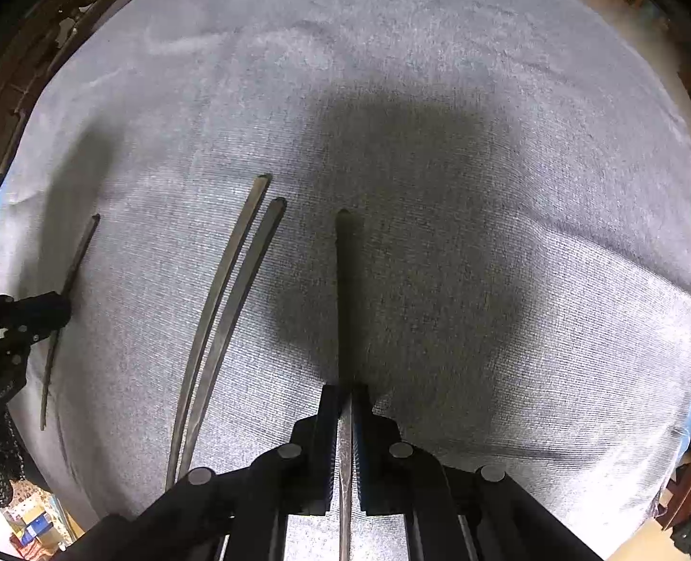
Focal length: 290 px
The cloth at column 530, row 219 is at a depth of 108 millimeters.
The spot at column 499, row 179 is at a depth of 109 millimeters.
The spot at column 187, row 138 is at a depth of 125 millimeters.
